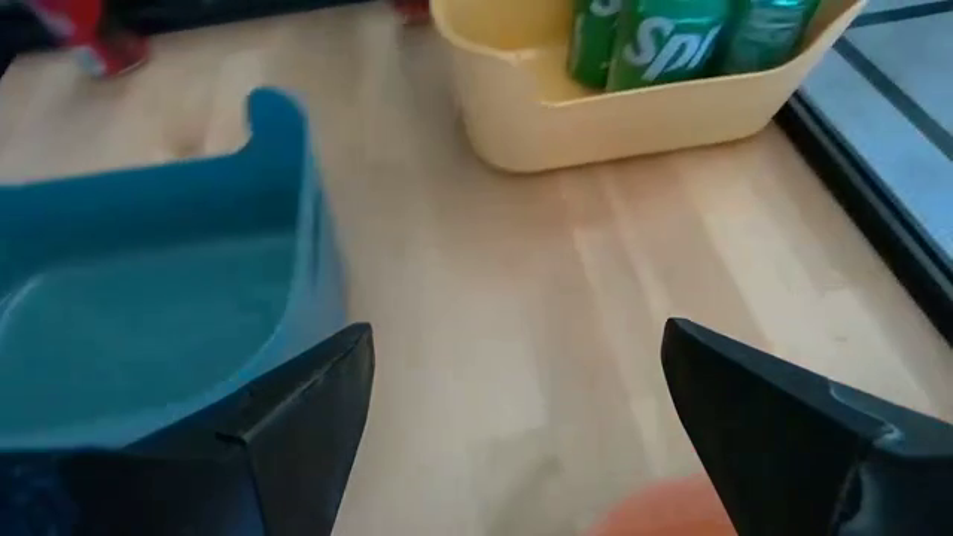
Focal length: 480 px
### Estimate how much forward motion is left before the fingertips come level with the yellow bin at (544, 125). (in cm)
23.4

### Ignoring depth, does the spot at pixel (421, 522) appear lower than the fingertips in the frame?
yes

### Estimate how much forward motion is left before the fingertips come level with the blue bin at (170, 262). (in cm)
23.0

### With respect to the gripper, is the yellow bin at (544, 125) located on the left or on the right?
right

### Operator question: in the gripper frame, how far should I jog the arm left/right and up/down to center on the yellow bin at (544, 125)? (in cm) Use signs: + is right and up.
3.4, 3.0

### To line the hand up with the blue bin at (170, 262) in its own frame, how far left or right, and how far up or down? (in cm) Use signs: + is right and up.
-23.3, -6.5

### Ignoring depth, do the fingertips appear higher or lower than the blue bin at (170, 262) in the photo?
lower

